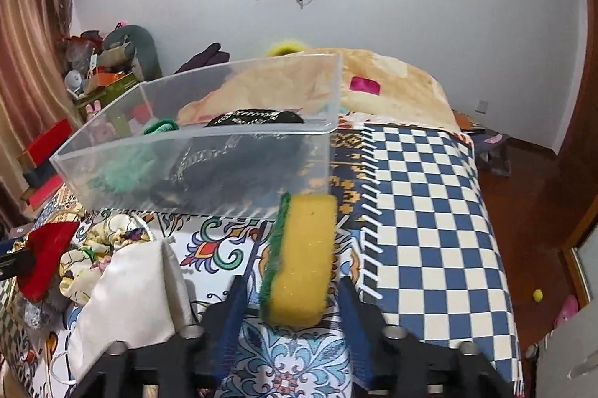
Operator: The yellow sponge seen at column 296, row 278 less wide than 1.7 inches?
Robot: yes
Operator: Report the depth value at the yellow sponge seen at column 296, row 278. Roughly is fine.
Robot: approx. 4 inches
